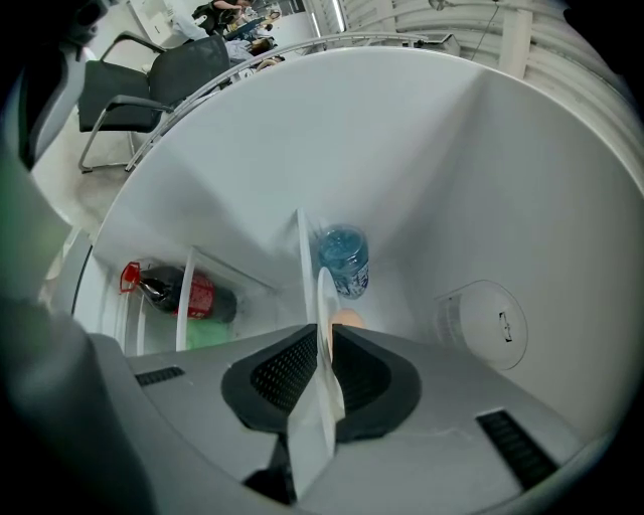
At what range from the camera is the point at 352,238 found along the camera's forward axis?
19.9 cm

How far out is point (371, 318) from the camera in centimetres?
36.4

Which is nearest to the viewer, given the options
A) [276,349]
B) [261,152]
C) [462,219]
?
[276,349]

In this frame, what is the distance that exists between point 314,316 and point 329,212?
0.139 meters

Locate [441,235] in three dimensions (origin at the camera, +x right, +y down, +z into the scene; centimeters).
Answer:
(20.2, -3.2, 22.1)

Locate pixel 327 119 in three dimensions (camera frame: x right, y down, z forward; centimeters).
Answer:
(0.4, -11.6, 10.5)

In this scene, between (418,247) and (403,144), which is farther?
(418,247)

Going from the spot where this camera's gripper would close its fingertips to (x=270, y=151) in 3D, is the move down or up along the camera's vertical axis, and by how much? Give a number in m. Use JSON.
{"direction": "up", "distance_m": 0.149}

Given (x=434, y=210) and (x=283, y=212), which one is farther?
(x=434, y=210)

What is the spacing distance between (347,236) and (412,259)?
241 millimetres

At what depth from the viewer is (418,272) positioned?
1.082ft

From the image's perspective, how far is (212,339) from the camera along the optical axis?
0.321 m

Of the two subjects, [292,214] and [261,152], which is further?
[292,214]

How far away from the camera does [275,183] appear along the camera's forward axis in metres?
0.154

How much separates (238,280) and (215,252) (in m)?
0.129

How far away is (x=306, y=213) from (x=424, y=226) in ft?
0.749

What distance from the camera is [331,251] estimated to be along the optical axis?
0.196m

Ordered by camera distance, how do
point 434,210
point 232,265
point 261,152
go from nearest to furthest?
point 261,152
point 434,210
point 232,265

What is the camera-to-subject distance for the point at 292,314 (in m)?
0.412

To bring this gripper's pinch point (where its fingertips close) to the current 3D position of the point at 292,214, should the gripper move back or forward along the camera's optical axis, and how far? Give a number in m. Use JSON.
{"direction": "forward", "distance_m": 0.094}

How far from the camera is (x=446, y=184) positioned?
0.170 m

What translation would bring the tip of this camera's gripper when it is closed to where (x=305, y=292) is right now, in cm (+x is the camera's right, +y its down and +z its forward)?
(-1.0, -1.6, 3.8)

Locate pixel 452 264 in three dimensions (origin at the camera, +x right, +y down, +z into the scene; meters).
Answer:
(0.212, 0.016, 0.205)

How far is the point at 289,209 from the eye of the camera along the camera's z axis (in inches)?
7.55

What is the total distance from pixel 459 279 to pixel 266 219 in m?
0.306

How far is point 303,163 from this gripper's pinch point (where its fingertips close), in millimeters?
149

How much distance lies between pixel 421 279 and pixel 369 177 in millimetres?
276
